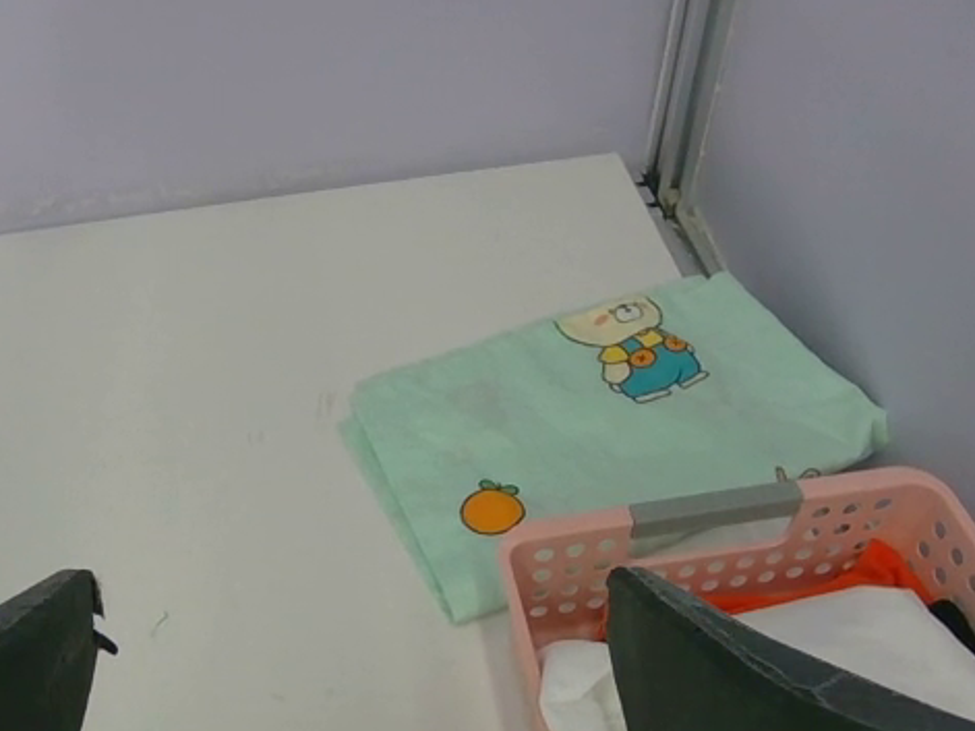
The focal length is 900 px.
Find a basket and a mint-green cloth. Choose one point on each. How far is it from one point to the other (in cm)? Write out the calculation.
Basket: pixel (889, 502), depth ≈ 41.3 cm
Mint-green cloth: pixel (499, 429), depth ≈ 54.7 cm
Difference across the image ≈ 16.5 cm
Depth difference = 54.7 - 41.3 = 13.4 cm
Straight-line distance = sqrt(difference across the image^2 + depth difference^2) = sqrt(16.5^2 + 13.4^2) = 21.3 cm
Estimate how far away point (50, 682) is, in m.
0.126
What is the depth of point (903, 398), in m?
0.502
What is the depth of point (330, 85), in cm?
68.2
